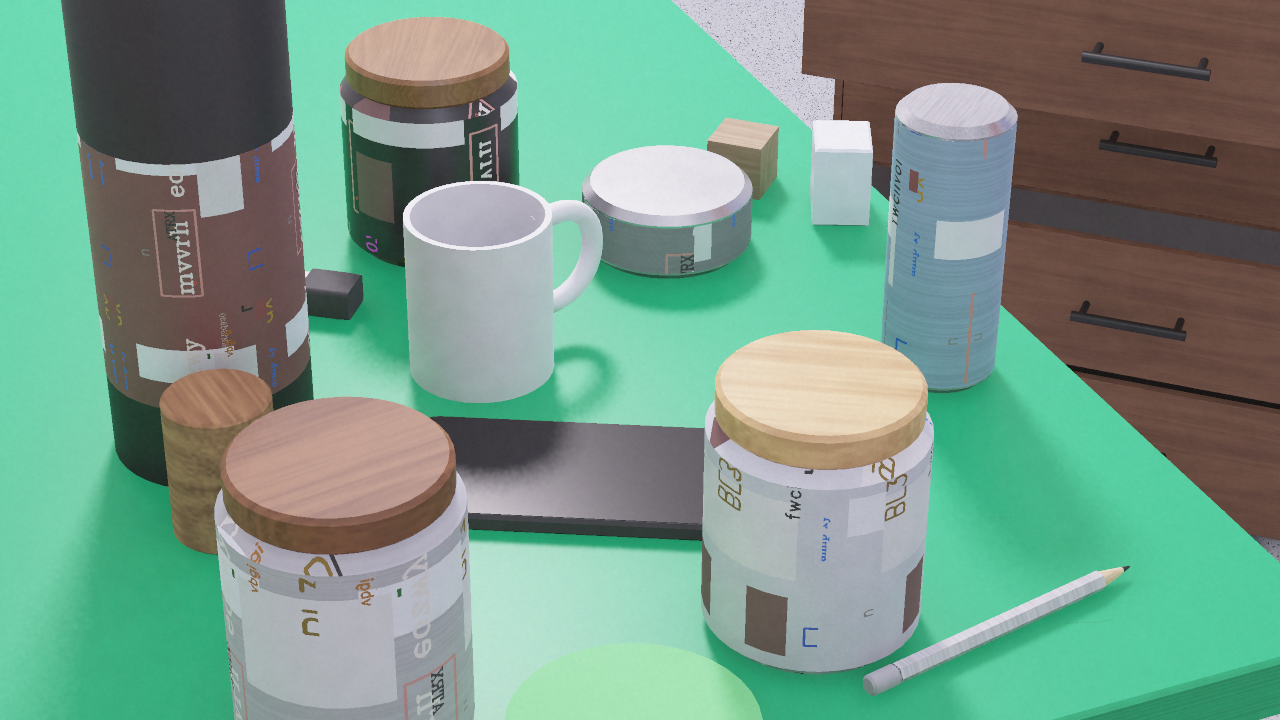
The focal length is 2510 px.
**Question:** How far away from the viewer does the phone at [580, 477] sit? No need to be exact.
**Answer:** About 107 centimeters.

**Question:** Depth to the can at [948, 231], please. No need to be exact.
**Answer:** About 110 centimeters.

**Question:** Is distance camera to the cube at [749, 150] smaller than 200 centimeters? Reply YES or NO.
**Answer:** YES.

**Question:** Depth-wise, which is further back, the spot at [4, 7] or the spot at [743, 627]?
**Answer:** The spot at [4, 7] is the more distant one.

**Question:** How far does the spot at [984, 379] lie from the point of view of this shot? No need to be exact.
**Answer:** Roughly 115 centimeters from the viewpoint.

